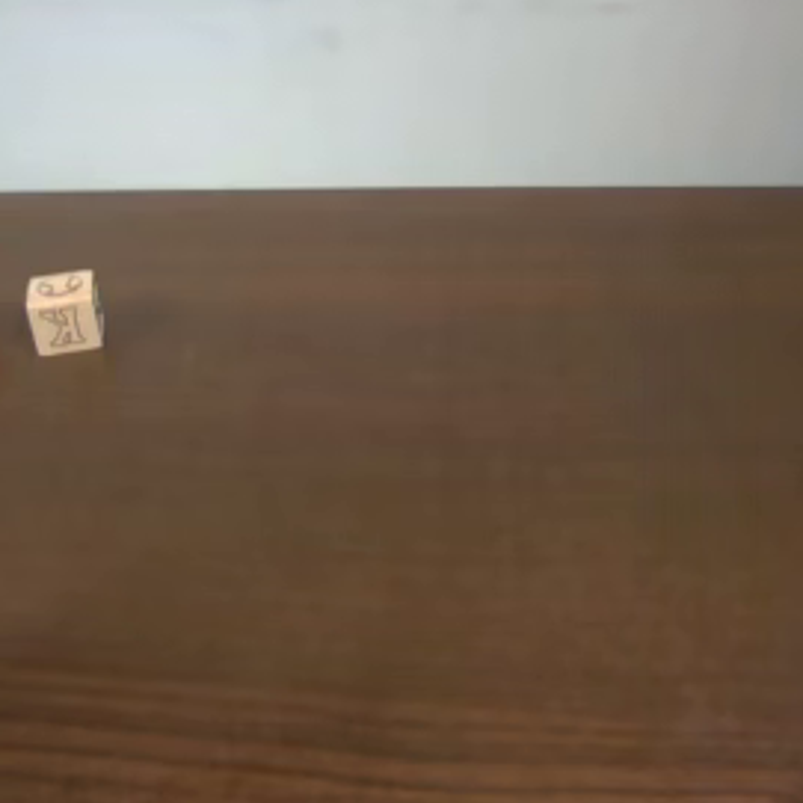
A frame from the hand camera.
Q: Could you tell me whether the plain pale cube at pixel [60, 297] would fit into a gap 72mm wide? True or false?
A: true
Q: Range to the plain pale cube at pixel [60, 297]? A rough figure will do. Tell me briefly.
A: In camera coordinates, the plain pale cube at pixel [60, 297] has a depth of 456mm.
